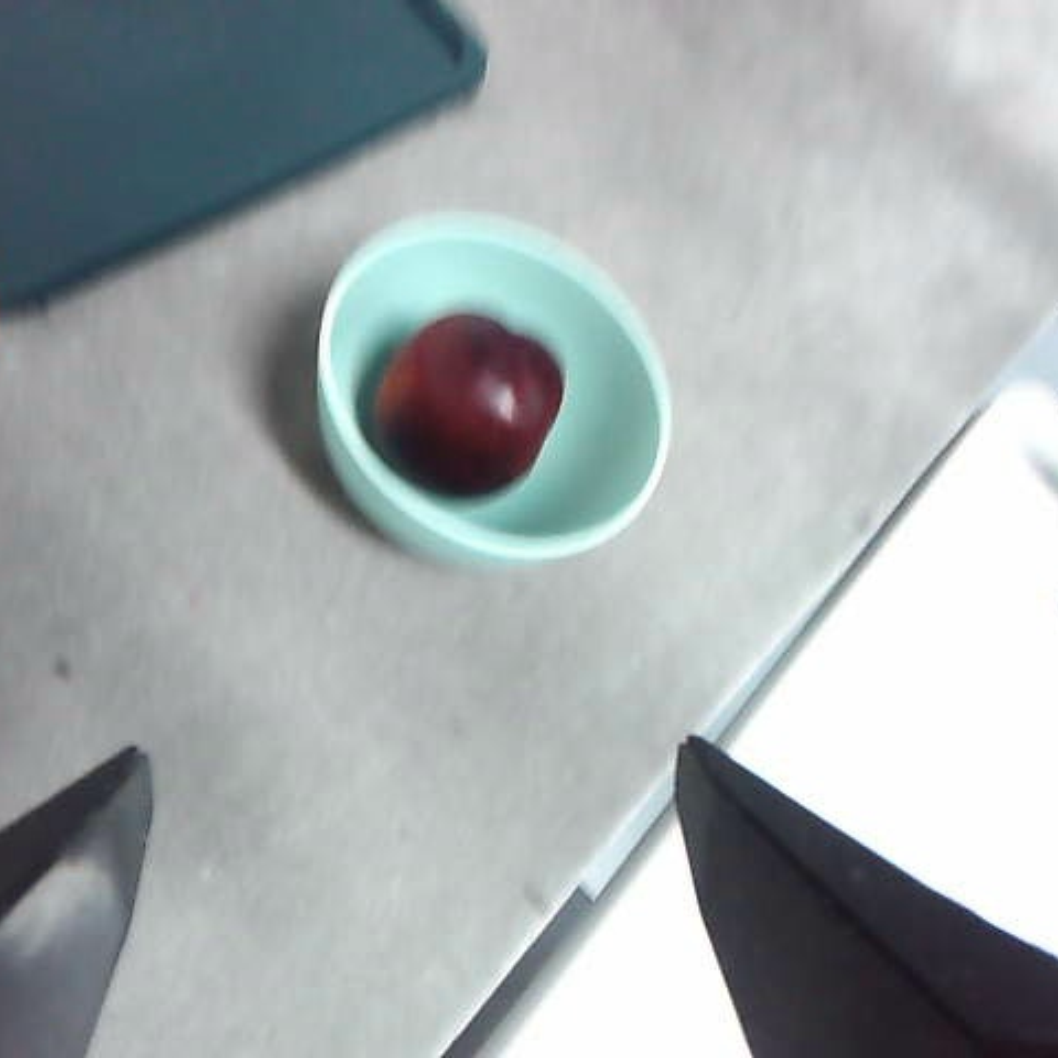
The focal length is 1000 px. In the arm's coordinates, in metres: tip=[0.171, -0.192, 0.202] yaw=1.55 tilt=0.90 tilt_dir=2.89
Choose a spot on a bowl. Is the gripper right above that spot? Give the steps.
Bowl: at (360, 331)
Where the gripper would land: (235, 950)
Offset right in the image ≈ 0.022 m
Offset up in the image ≈ 0.197 m
Image right, in the arm's axes = (cos(yaw), sin(yaw)) = (cos(1.55), sin(1.55)) = (0.021, 1.000)
Image up, in the arm's axes = (-sin(yaw), cos(yaw)) = (-1.000, 0.021)
Move = offset right · image right + offset up · image up = 0.022 · (0.021, 1.000) + 0.197 · (-1.000, 0.021) = (-0.197, 0.026) m
Target = tip + move = (0.171, -0.192) + (-0.197, 0.026) = (-0.026, -0.166) m
Distance to move = √((-0.197)² + 0.026²) = 0.199 m
Lined up (within 0.02 m)? 0.199 ≥ 0.02, so no
